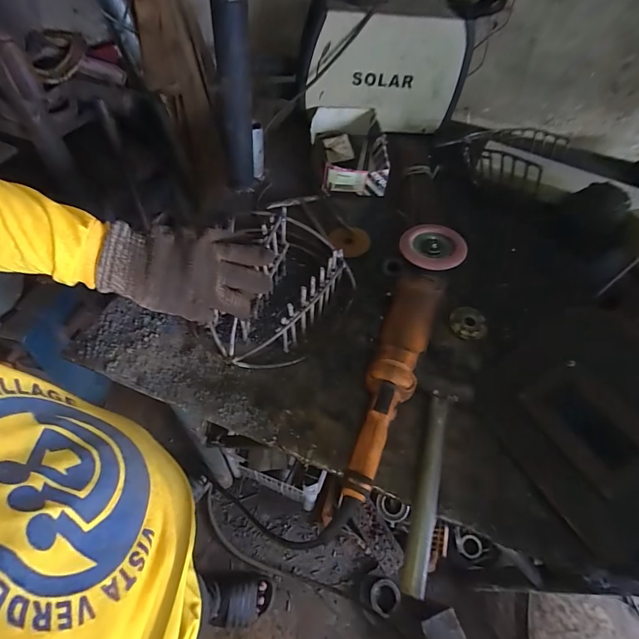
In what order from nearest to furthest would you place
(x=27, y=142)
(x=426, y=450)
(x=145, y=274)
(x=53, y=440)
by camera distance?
(x=53, y=440) → (x=145, y=274) → (x=426, y=450) → (x=27, y=142)

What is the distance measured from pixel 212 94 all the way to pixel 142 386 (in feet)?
2.645

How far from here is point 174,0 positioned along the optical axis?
2.620ft

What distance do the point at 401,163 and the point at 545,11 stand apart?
17.49 inches

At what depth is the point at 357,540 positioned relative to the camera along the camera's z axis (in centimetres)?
110.7

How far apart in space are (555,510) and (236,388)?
0.381m

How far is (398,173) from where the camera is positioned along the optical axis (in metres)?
0.742

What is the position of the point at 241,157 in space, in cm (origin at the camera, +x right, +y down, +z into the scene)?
(-14.3, -29.5, 65.9)

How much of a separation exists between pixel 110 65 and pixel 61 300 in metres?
0.692

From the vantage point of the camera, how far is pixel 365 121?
800 mm

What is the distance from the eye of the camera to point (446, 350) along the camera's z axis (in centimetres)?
52.7

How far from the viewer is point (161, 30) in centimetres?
80.8

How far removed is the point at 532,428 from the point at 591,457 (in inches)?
2.33

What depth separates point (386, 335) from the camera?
18.13 inches

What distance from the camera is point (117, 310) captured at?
1.652ft

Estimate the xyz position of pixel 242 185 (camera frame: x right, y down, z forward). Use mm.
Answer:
(-151, -264, 713)

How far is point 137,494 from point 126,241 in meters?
0.237

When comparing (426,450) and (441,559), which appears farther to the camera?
(441,559)

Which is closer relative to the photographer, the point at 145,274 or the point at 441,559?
the point at 145,274

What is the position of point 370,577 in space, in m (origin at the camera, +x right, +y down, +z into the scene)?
(0.148, 0.751, 1.051)

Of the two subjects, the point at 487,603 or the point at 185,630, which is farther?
the point at 487,603

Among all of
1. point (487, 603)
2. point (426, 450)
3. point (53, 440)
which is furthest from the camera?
point (487, 603)

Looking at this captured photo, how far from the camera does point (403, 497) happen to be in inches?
15.73
